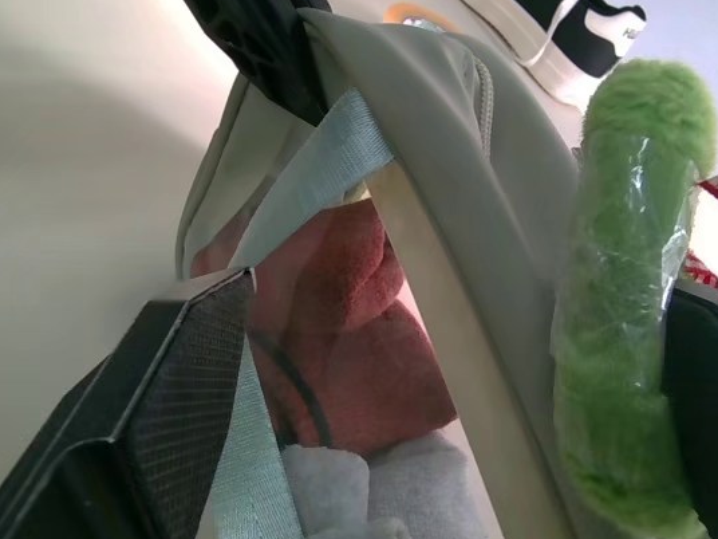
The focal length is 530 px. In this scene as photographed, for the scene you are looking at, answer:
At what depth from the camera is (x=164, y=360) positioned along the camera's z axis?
0.07 m

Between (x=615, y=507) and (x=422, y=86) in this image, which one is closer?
(x=615, y=507)

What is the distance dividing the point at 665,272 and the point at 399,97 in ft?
0.21

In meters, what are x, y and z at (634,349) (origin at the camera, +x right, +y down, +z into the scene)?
(0.038, 0.011, 0.072)

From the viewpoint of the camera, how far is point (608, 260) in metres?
0.07

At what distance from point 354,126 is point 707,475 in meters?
0.09

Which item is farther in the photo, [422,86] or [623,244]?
[422,86]

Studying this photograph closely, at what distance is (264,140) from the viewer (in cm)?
16.3

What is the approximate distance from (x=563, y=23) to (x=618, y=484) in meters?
0.53

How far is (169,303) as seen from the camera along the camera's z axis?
0.07 m

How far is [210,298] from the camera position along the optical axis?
81 millimetres

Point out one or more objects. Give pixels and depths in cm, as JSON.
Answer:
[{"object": "green plush keychain", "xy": [631, 299], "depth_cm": 7.2}, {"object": "light blue strap", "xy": [295, 184], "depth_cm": 12.9}]

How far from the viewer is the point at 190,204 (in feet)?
0.64

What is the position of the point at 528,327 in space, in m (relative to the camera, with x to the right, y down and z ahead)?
(0.029, 0.010, 0.091)

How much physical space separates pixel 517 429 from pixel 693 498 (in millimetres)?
26

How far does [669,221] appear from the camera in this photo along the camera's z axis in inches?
2.79

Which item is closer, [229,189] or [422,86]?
[422,86]

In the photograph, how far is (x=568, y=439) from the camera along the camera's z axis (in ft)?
0.25
